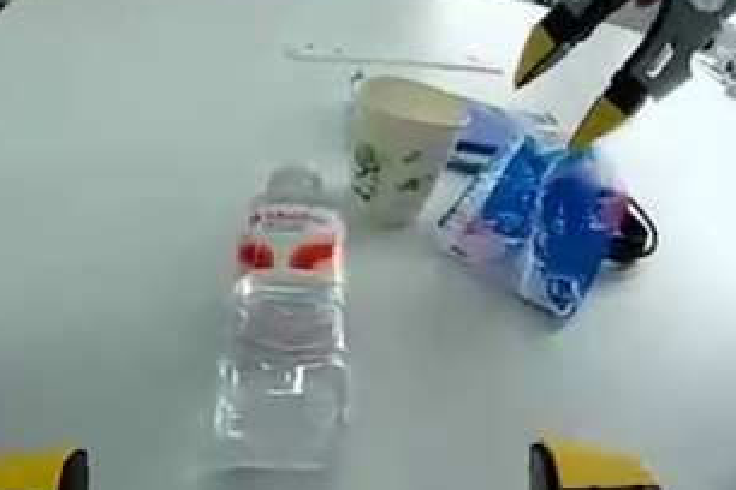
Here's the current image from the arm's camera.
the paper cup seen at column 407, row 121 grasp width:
2.3 inches
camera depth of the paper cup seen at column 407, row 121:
11.1 inches
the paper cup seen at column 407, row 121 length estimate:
3.9 inches
